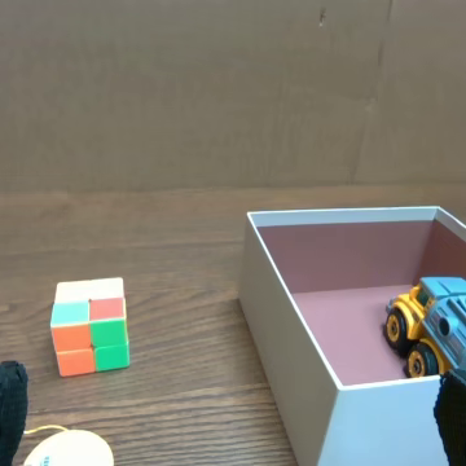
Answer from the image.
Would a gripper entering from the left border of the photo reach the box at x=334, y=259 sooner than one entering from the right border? no
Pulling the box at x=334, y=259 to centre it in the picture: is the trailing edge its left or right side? right
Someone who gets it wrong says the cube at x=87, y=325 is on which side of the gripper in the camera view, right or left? right
